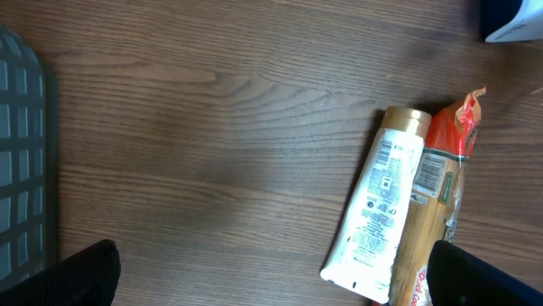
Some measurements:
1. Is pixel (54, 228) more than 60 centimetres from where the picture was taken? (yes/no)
No
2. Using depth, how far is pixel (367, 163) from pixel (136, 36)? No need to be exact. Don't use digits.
Twenty-nine centimetres
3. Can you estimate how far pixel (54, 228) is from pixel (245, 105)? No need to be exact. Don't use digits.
Twenty-five centimetres
